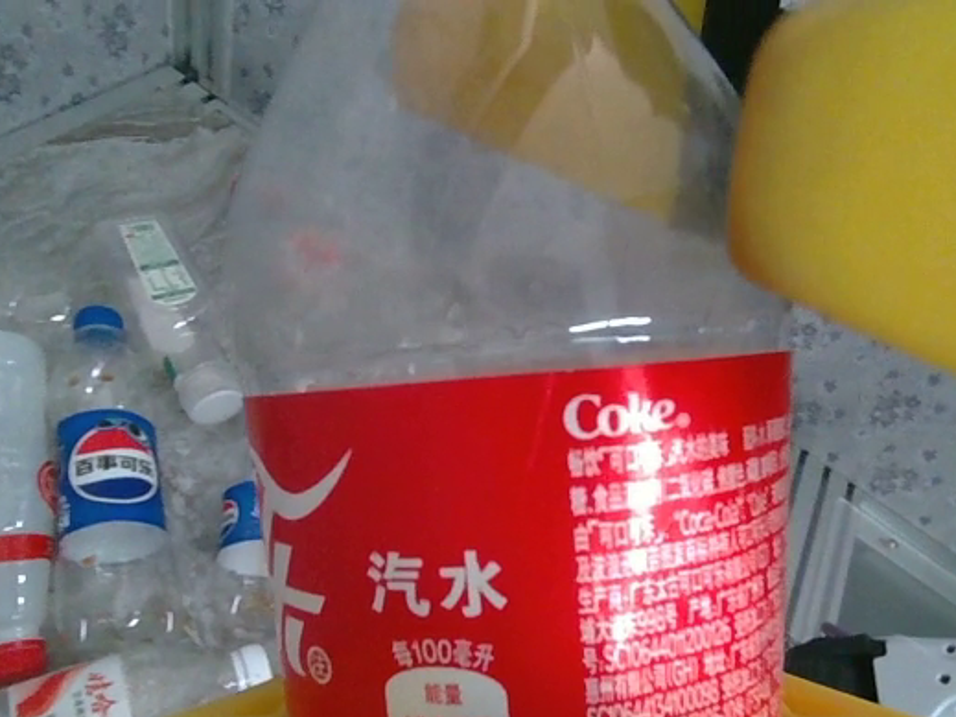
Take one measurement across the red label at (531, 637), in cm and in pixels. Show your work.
Real size ~ 4.5 cm
Edges: (286, 658), (782, 616)
Size in pixels = sqrt((782 - 286)**2 + (658 - 616)**2) = 498 px
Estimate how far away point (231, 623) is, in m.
0.46
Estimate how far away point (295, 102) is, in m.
0.07
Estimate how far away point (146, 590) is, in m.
0.45
